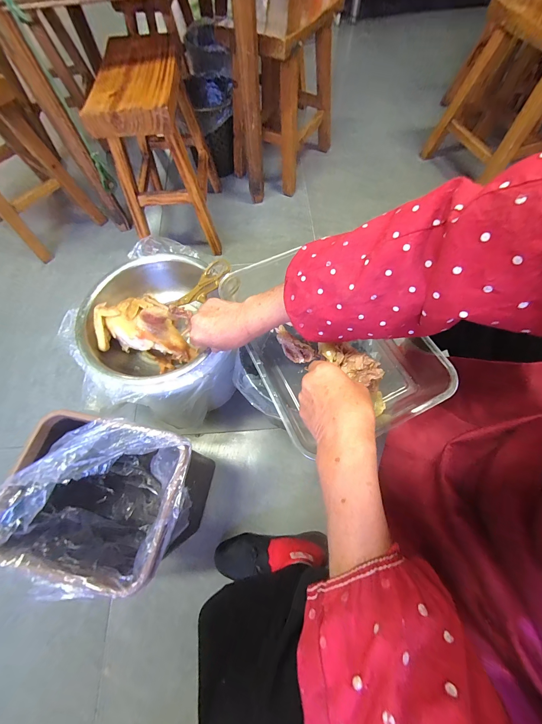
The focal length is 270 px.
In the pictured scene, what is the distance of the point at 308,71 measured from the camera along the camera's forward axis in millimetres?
1201

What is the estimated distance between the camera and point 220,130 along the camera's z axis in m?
0.971

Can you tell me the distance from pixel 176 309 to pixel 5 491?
1.215ft

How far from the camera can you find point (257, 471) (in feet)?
2.293

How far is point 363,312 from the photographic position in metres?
0.293

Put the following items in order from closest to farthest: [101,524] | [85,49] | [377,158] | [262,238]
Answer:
[101,524] < [262,238] < [377,158] < [85,49]

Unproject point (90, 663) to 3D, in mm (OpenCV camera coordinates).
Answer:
(-388, 647, 577)

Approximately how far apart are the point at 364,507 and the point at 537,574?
204 millimetres

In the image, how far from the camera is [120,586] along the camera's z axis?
0.356m

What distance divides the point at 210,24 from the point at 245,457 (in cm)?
152.6

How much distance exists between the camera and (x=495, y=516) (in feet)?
0.993

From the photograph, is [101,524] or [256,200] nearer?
[101,524]

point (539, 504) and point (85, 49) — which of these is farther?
point (85, 49)

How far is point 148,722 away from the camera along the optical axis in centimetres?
52.9

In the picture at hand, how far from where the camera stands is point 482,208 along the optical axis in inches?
7.52

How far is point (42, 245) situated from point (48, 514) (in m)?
0.949

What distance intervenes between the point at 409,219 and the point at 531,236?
0.310ft

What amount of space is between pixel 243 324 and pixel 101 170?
2.866 ft

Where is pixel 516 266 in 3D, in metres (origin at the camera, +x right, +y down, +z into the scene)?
(0.171, -0.067, 0.187)

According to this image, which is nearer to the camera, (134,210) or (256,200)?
(134,210)

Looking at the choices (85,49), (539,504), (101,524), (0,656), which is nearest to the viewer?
(539,504)

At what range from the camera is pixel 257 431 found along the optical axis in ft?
2.454

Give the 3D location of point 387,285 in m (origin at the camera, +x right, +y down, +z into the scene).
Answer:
(0.115, -0.075, 0.265)
